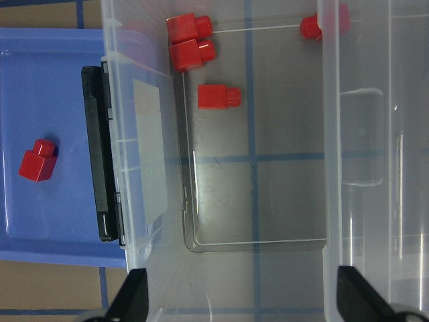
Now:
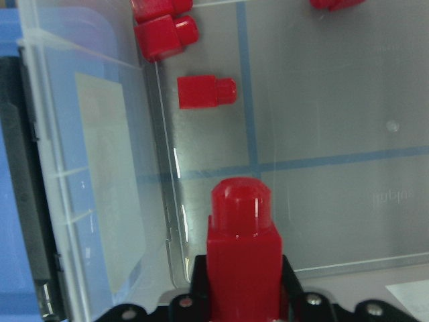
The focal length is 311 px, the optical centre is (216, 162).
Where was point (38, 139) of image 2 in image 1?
[110, 118]
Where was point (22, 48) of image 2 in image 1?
[104, 62]
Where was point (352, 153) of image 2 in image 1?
[330, 149]
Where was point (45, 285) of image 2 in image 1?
[104, 215]
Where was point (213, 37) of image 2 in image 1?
[226, 56]
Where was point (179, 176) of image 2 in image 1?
[194, 160]
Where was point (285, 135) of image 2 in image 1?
[278, 133]
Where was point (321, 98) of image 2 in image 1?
[307, 106]
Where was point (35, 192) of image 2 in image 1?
[103, 154]
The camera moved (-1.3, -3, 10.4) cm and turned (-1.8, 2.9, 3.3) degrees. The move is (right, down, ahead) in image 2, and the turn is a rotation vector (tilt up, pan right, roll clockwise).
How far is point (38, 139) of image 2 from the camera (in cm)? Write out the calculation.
Match in image 1: (110, 118)
Lens distortion: small
With the camera's turn undone = (110, 118) rotated by (1.8, -2.9, -3.3) degrees = (89, 114)
Disparity in x = 89 - 38 = 51 px
Pixels from centre = 89 - 216 = -127 px
Depth = (focal length × move right - pixels from centre × move ahead) / disparity = (311 × (-1.3) - (-127) × 10.4) / 51 = (-404.3 - (-1320.8)) / 51 = 916.5 / 51 = 18.0 cm
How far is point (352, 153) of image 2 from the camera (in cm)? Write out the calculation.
Match in image 1: (330, 149)
Lens distortion: small
With the camera's turn undone = (330, 149) rotated by (1.8, -2.9, -3.3) degrees = (311, 134)
Disparity in x = 311 - 352 = -41 px
Pixels from centre = 311 - 216 = 95 px
Depth = (focal length × move right - pixels from centre × move ahead) / disparity = (311 × (-1.3) - 95 × 10.4) / (-41) = (-404.3 - 988) / (-41) = -1392.3 / (-41) = 34.0 cm
